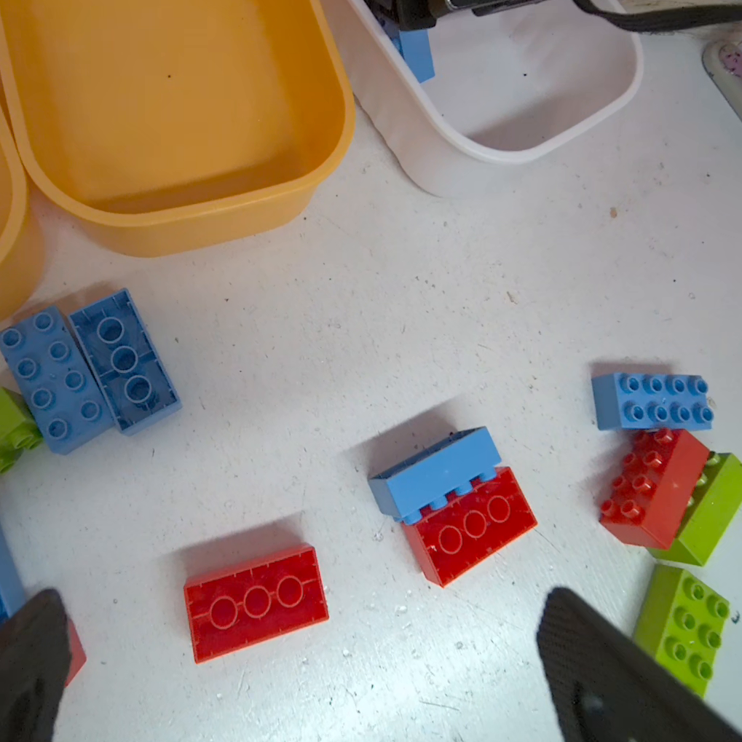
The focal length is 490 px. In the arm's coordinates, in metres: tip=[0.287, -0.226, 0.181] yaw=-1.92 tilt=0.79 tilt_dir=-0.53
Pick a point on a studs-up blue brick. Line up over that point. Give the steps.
Studs-up blue brick: pixel (638, 399)
Spot straight below the gripper: (239, 551)
Offset right in the picture: about 0.235 m
Offset up in the picture: about 0.078 m
Picture right, in the arm's axes = (cos(yaw), sin(yaw)) = (cos(-1.92), sin(-1.92)) = (-0.342, -0.940)
Picture up, in the arm's axes = (-sin(yaw), cos(yaw)) = (0.940, -0.342)
Move = offset right * picture right + offset up * picture up = 0.235 * (-0.342, -0.940) + 0.078 * (0.940, -0.342) = (-0.007, -0.248) m
Goal = tip + move = (0.287, -0.226) + (-0.007, -0.248) = (0.280, -0.474) m
Distance to move = sqrt((-0.007)^2 + (-0.248)^2) = 0.248 m
Lined up before moving (within 0.02 m)? 0.248 >= 0.02, so no
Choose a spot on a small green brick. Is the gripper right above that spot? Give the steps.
Small green brick: pixel (687, 612)
Spot straight below the gripper: (239, 551)
Offset right in the picture: about 0.240 m
Offset up in the picture: about -0.032 m
Picture right, in the arm's axes = (cos(yaw), sin(yaw)) = (cos(-1.92), sin(-1.92)) = (-0.342, -0.940)
Picture up, in the arm's axes = (-sin(yaw), cos(yaw)) = (0.940, -0.342)
Move = offset right * picture right + offset up * picture up = 0.240 * (-0.342, -0.940) + (-0.032) * (0.940, -0.342) = (-0.112, -0.215) m
Goal = tip + move = (0.287, -0.226) + (-0.112, -0.215) = (0.175, -0.441) m
Distance to move = sqrt((-0.112)^2 + (-0.215)^2) = 0.242 m
Lined up (within 0.02 m)? 0.242 >= 0.02, so no
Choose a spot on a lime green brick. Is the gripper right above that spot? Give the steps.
Lime green brick: pixel (725, 481)
Spot straight below the gripper: (239, 551)
Offset right in the picture: about 0.271 m
Offset up in the picture: about 0.033 m
Picture right, in the arm's axes = (cos(yaw), sin(yaw)) = (cos(-1.92), sin(-1.92)) = (-0.342, -0.940)
Picture up, in the arm's axes = (-sin(yaw), cos(yaw)) = (0.940, -0.342)
Move = offset right * picture right + offset up * picture up = 0.271 * (-0.342, -0.940) + 0.033 * (0.940, -0.342) = (-0.062, -0.266) m
Goal = tip + move = (0.287, -0.226) + (-0.062, -0.266) = (0.225, -0.492) m
Distance to move = sqrt((-0.062)^2 + (-0.266)^2) = 0.273 m
Lined up (within 0.02 m)? 0.273 >= 0.02, so no
